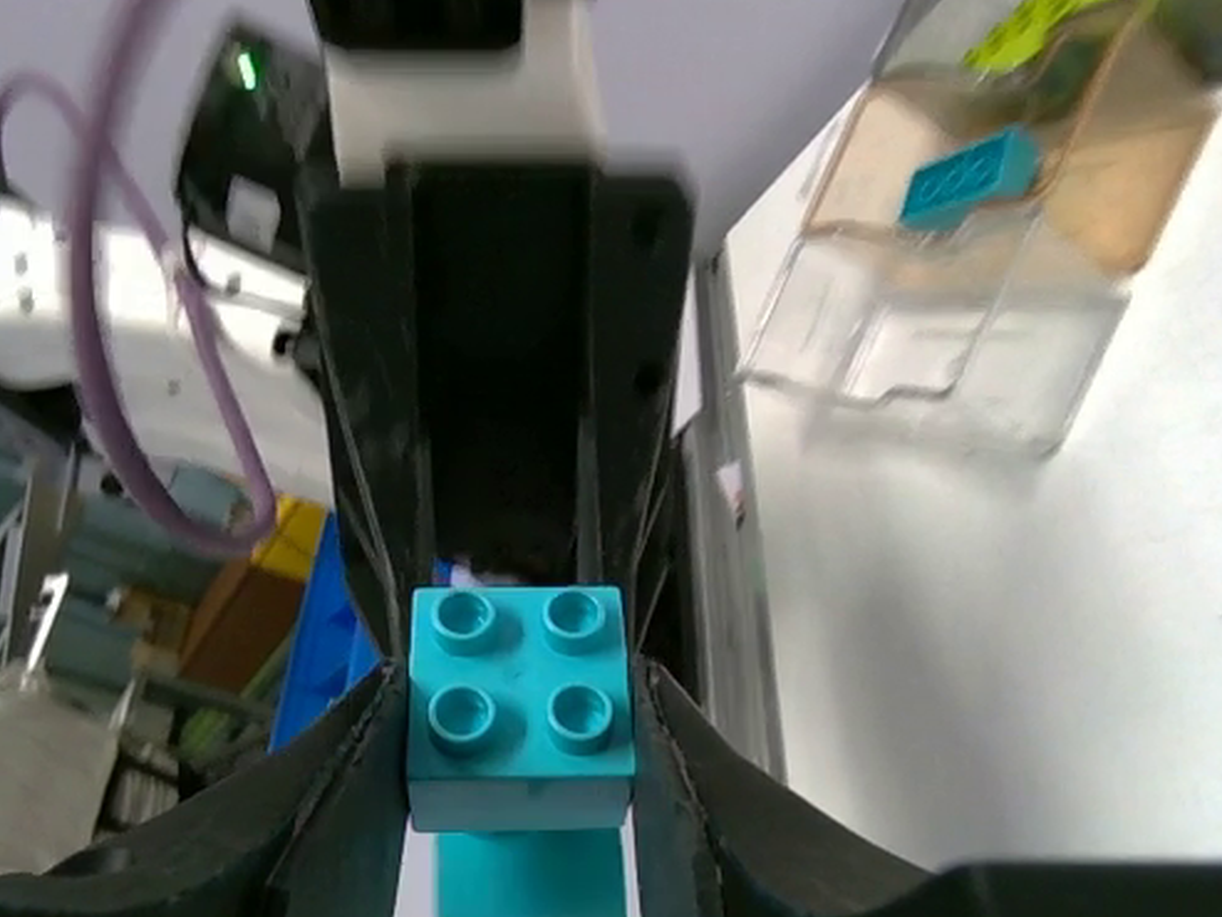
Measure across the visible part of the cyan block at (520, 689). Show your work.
True size ≈ 3.4 cm
Edge pixels: (520, 588), (520, 829)
Size in pixels = 829 - 588 = 241 px
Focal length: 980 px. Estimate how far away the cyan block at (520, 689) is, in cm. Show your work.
Distance from the camera = focal length · true size / size in pixels = 980 · 3.4 / 241 = 13.8 cm
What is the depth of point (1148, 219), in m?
0.381
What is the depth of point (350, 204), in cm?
19.6
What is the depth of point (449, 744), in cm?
12.7
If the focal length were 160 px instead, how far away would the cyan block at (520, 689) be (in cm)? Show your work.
Distance from the camera = focal length · true size / size in pixels = 160 · 3.4 / 241 = 2.3 cm
